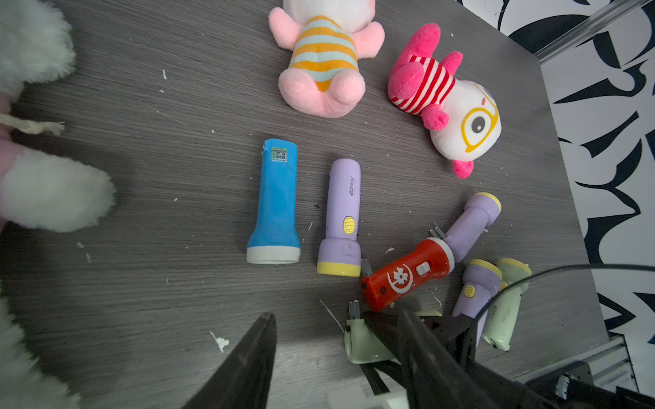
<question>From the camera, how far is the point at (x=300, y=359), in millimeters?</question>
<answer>224</answer>
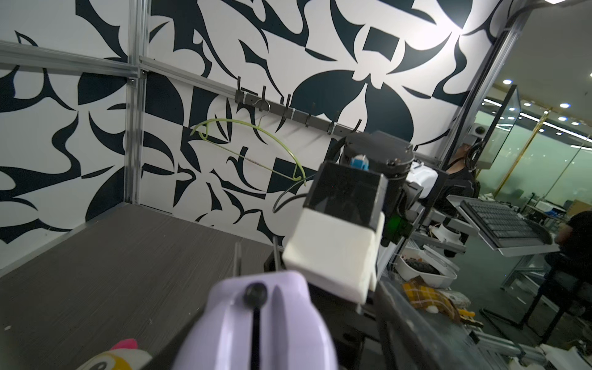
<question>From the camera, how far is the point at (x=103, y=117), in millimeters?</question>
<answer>603</answer>
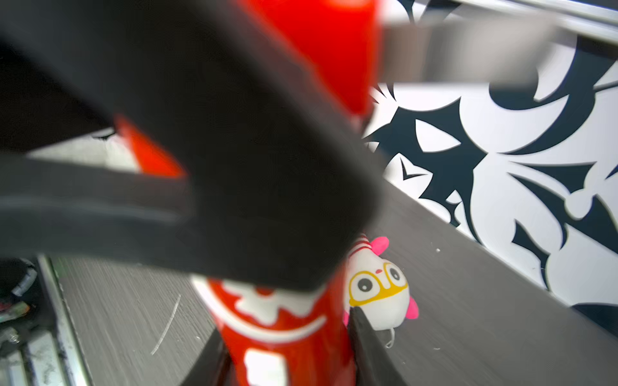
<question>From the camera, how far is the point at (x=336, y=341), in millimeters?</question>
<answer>67</answer>
